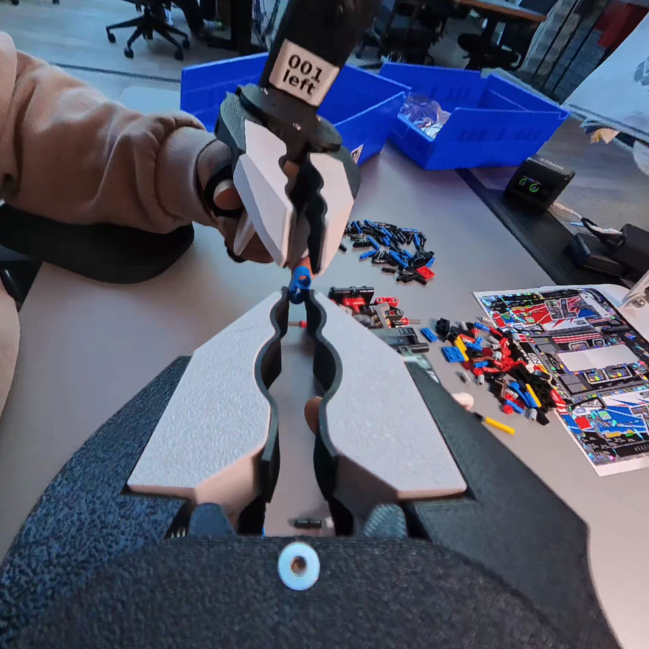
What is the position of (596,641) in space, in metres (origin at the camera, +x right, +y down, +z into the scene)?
(0.036, 0.042, 0.049)

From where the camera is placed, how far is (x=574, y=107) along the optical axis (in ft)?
1.35

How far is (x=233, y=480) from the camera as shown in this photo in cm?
6.6

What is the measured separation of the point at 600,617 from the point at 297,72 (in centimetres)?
27.5

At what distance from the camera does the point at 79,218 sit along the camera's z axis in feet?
1.02

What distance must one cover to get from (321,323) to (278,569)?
0.239ft

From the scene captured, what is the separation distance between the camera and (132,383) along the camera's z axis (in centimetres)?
24.7

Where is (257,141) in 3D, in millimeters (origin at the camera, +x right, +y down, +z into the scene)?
(-39, -99, 184)

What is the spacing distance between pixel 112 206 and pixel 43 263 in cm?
8.4

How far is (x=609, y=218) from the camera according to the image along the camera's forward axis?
2.38 metres

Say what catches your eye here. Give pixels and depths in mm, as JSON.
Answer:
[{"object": "glossy sticker sheet", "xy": [601, 363], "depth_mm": 371}]

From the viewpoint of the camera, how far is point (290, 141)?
0.705 ft

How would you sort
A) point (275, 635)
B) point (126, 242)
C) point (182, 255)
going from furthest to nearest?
point (182, 255) > point (126, 242) > point (275, 635)

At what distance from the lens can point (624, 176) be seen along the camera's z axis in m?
3.04

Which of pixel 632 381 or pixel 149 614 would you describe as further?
pixel 632 381

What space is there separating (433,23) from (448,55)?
4.752ft

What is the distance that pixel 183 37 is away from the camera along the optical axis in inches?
117.86

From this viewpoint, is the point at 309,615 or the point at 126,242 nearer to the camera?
the point at 309,615
